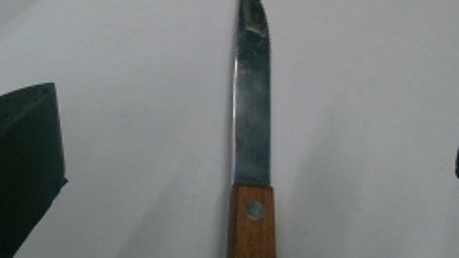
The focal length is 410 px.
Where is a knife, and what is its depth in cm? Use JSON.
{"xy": [256, 209], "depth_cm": 12.2}
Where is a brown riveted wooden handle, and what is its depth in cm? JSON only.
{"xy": [251, 234], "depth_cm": 11.7}
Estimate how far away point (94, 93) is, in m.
0.15
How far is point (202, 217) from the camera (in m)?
0.13
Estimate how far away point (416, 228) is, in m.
0.14
